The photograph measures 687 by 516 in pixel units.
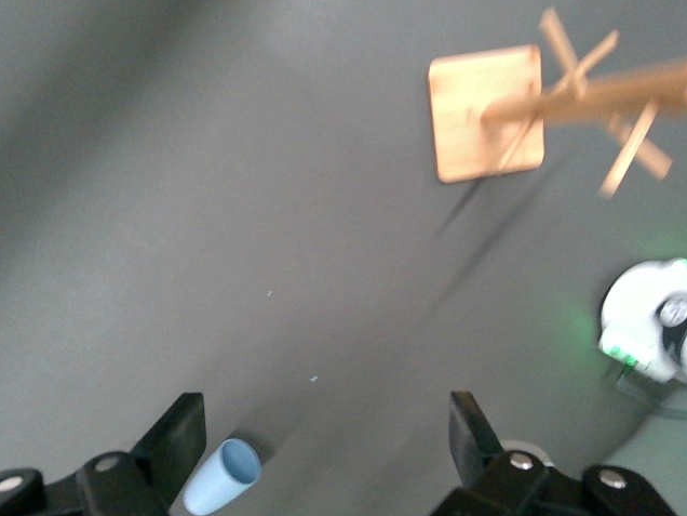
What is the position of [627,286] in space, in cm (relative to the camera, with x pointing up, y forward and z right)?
(-4.5, 65.5, 45.1)

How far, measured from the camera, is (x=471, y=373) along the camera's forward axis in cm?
69.9

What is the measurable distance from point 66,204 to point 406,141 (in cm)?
47.7

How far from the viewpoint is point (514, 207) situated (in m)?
0.635

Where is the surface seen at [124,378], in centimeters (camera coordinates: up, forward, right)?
(-18.4, 63.8, -33.5)

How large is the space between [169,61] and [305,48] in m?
0.176

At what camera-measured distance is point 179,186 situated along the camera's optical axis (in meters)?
0.577

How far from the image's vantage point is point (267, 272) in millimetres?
620

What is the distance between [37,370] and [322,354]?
42.6 cm

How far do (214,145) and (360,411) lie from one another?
474 millimetres

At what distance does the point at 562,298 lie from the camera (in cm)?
68.2

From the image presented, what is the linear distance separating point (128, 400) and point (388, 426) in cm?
42.1

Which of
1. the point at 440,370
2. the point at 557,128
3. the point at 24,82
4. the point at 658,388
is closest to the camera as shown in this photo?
the point at 24,82

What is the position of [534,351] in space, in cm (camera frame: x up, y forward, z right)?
(-15.7, 70.1, 32.3)

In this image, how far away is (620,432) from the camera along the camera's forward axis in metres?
0.764

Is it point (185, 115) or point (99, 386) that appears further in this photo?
point (99, 386)

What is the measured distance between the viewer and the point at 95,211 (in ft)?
1.882

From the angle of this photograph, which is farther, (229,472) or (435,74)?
(229,472)

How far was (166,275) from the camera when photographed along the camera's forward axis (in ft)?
1.988

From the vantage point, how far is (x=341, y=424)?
69.9 centimetres

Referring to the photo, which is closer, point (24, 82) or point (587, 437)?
point (24, 82)

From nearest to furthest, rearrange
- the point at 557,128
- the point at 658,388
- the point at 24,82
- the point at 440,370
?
the point at 24,82 → the point at 557,128 → the point at 440,370 → the point at 658,388

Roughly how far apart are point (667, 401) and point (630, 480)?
0.878 meters
